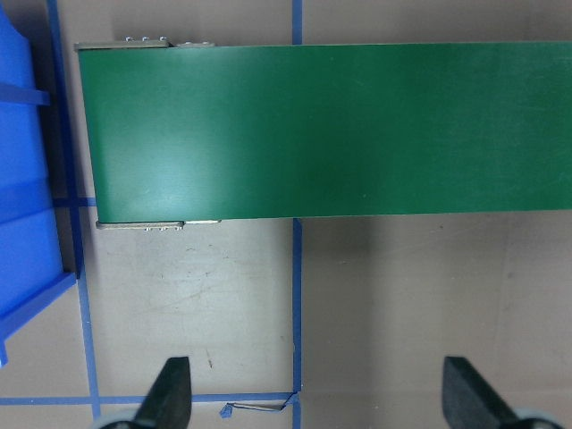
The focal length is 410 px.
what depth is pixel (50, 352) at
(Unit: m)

0.477 m

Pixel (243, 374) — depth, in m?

0.491 m

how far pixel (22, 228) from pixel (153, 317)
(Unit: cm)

16.6 cm

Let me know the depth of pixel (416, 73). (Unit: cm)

36.1 cm

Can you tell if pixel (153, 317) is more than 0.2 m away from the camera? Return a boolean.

True

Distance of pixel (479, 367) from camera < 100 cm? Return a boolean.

True

